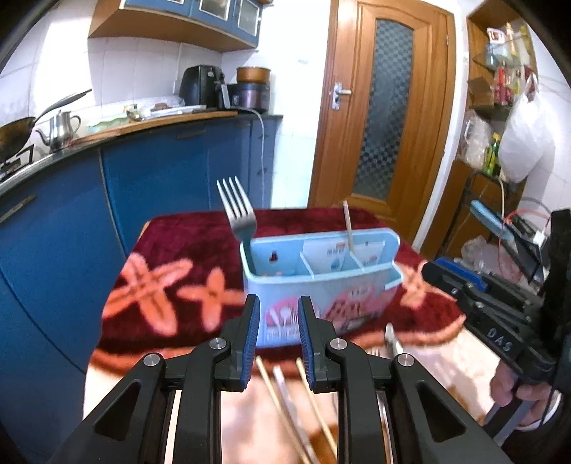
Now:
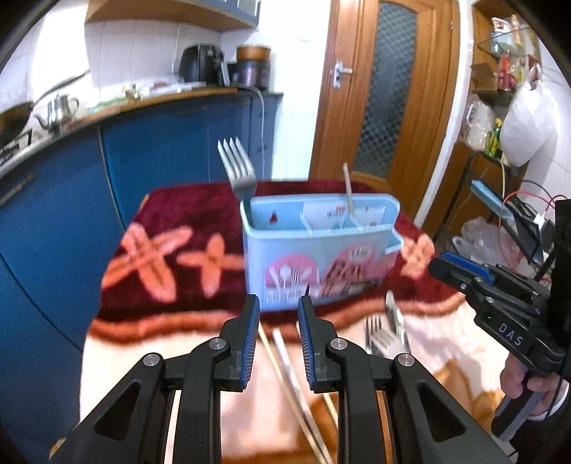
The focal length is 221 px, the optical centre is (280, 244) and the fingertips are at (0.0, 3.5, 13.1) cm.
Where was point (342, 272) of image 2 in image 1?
[342, 309]
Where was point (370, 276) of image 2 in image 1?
[369, 310]
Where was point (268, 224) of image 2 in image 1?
[268, 263]
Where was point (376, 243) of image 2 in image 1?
[376, 279]
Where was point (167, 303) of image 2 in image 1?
[168, 337]
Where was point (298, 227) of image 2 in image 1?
[298, 267]
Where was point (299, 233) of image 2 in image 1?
[299, 277]
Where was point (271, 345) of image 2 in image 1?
[272, 381]
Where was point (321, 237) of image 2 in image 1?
[322, 280]
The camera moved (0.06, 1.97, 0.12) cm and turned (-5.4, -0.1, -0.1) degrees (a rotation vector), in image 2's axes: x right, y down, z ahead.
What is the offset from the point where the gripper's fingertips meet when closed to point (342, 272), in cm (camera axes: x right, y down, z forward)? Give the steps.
In image 1: (342, 309)
Lens distortion: too large to triangulate
Estimated depth ≈ 22.7 cm
Right of the camera ≈ 6.5 cm
Down from the camera ≈ 3.0 cm
From the fingertips = (right, down, depth) − fingertips = (6.5, 3.0, 22.7) − (0.0, 3.5, 13.1) = (6.5, -0.5, 9.6) cm
Would closing now pinch that exact spot? no
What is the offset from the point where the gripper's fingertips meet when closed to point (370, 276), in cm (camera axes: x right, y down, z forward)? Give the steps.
In image 1: (369, 310)
Lens distortion: too large to triangulate
Estimated depth ≈ 25.5 cm
Right of the camera ≈ 11.0 cm
Down from the camera ≈ 3.9 cm
From the fingertips = (right, down, depth) − fingertips = (11.0, 3.9, 25.5) − (0.0, 3.5, 13.1) = (11.0, 0.4, 12.4) cm
Would closing now pinch that exact spot? no
